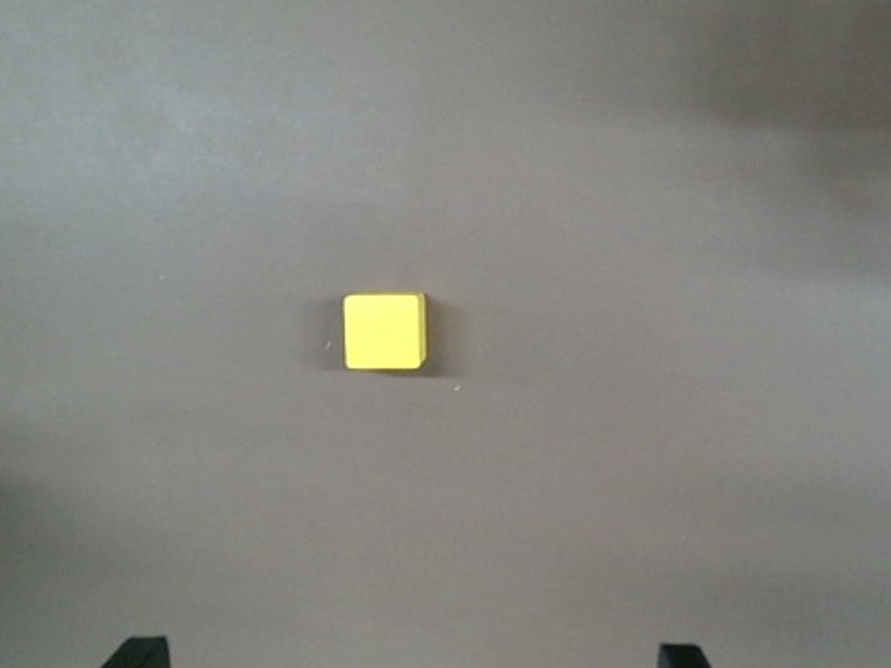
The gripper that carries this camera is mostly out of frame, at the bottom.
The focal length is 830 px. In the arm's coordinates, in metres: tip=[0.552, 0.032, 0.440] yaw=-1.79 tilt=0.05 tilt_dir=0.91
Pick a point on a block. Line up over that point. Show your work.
Block: at (382, 322)
Where the gripper would land: (483, 387)
Error right in the picture ≈ -0.064 m
Error up in the picture ≈ 0.050 m
Picture right, in the arm's axes = (cos(yaw), sin(yaw)) = (cos(-1.79), sin(-1.79)) = (-0.217, -0.976)
Picture up, in the arm's axes = (-sin(yaw), cos(yaw)) = (0.976, -0.217)
Move = error right · picture right + error up · picture up = -0.064 · (-0.217, -0.976) + 0.050 · (0.976, -0.217) = (0.063, 0.052) m
Goal = tip + move = (0.552, 0.032) + (0.063, 0.052) = (0.615, 0.084) m
Length of the move = √(0.063² + 0.052²) = 0.082 m
Lined up before the move (within 0.02 m)? 0.082 ≥ 0.02, so no
